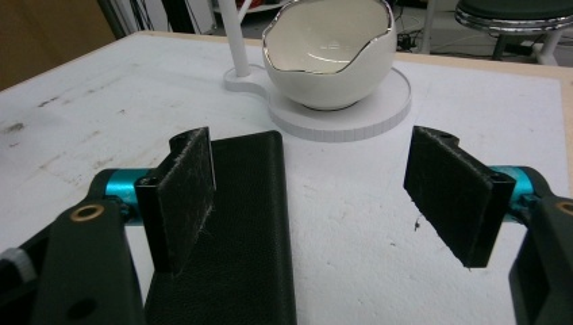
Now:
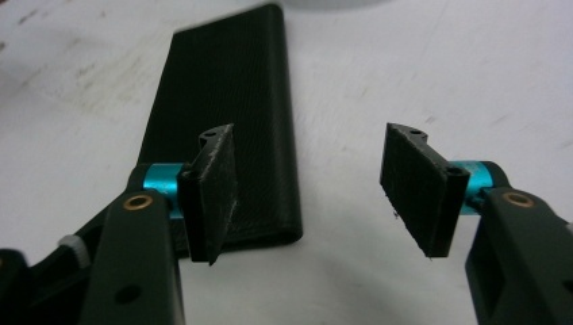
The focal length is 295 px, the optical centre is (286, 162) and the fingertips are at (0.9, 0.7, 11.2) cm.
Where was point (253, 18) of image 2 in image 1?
[258, 139]
